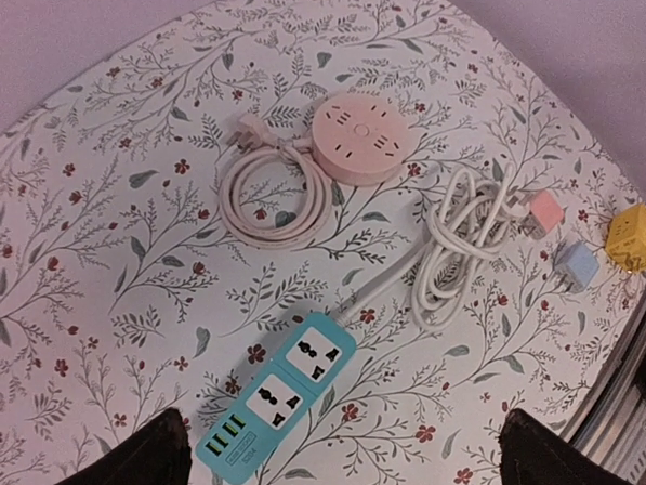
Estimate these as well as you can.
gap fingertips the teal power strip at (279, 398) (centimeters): 19
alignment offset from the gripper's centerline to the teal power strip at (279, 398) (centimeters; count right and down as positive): -5, 13
